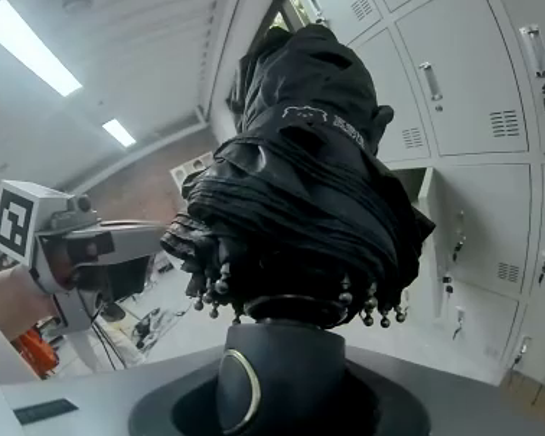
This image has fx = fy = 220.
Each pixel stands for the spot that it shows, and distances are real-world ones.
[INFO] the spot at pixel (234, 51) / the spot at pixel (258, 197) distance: 356.4 cm
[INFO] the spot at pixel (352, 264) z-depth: 8.1 cm
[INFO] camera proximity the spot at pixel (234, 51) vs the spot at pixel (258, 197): the spot at pixel (258, 197)
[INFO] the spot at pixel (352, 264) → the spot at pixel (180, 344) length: 260.4 cm
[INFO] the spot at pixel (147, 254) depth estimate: 19.2 cm
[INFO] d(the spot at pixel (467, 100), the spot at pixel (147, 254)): 74.4 cm
